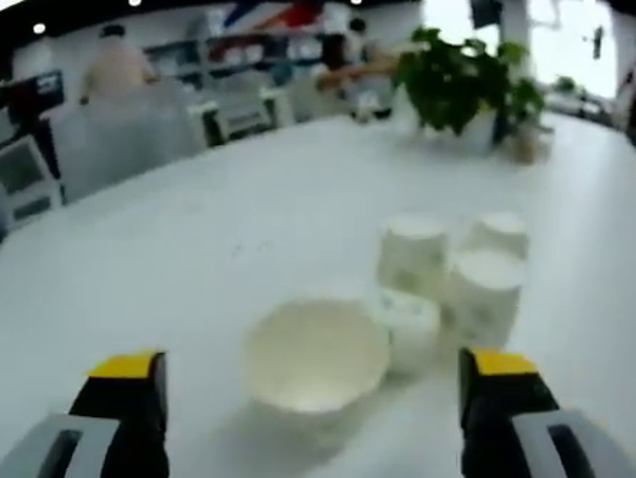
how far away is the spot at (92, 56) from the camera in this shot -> about 297.9 cm
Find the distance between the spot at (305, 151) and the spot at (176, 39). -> about 462.9 cm
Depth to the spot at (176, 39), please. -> about 365.9 cm
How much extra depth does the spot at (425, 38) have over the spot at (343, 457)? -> about 40.9 cm
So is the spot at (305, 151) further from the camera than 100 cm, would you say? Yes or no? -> no
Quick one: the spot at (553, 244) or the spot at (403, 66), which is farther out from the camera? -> the spot at (403, 66)
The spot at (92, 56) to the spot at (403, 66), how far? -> about 478.9 cm
